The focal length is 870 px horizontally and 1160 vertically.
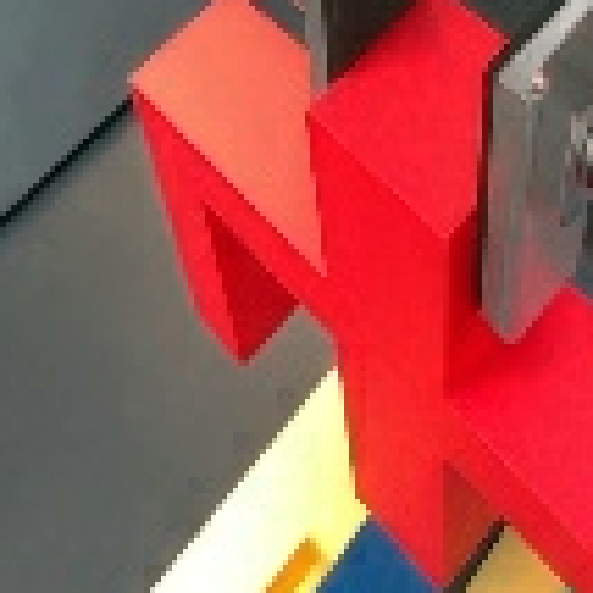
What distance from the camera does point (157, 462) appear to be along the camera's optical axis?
1.488ft

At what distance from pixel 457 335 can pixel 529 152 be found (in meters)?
0.04

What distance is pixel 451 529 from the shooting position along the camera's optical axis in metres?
0.19

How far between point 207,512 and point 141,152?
0.19m

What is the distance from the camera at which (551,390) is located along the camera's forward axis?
153 millimetres

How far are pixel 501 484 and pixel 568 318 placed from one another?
0.03 m

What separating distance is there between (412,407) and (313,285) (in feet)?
0.09

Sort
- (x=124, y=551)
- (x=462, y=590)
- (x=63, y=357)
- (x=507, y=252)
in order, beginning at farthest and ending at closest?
(x=63, y=357)
(x=124, y=551)
(x=462, y=590)
(x=507, y=252)

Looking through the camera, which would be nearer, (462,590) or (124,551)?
(462,590)

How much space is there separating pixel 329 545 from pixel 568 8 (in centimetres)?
27.0

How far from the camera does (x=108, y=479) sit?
0.45 metres

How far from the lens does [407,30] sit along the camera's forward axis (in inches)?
5.95

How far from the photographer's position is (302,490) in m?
0.38

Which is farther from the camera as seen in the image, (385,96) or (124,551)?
(124,551)

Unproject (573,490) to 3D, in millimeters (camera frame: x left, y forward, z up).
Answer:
(-48, 143, -25)

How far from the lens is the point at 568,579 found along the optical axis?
0.15 m

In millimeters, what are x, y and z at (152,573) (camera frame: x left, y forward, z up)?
(70, 426, -102)

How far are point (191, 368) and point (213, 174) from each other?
0.957 feet

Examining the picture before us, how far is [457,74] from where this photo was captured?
145mm

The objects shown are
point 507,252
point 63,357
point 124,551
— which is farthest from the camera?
point 63,357

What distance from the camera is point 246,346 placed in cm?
24.7

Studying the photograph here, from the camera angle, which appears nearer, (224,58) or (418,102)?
(418,102)

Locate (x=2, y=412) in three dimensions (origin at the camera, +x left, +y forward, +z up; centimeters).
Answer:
(15.5, 47.8, -4.8)
